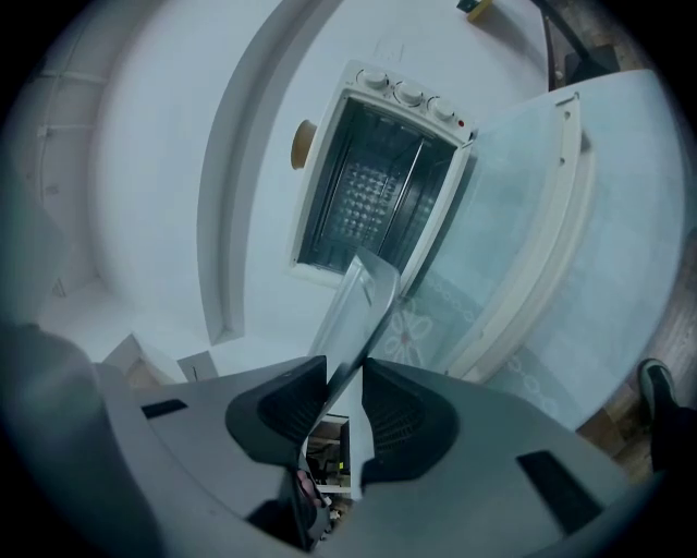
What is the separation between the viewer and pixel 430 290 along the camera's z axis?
10.19 inches

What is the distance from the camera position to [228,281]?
0.70 m

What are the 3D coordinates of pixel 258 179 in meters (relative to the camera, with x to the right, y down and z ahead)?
(-0.342, -0.379, 0.540)

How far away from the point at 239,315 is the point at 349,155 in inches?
35.42

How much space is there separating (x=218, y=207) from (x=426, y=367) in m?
0.86

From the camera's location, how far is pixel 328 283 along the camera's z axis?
32.3cm

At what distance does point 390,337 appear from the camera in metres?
0.33

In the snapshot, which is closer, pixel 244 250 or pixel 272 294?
pixel 244 250

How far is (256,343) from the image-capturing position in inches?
34.98

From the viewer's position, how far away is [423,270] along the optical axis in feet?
0.97

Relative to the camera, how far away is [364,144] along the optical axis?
13.95 inches

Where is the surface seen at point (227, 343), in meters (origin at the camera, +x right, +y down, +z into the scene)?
(-0.704, 0.394, 0.805)

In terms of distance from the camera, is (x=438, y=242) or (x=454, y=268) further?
(x=438, y=242)

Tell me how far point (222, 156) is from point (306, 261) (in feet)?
2.08

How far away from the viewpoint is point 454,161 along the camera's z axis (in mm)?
230

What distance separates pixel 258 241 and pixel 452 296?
0.70 metres

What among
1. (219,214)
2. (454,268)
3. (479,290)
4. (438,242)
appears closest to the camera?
(479,290)
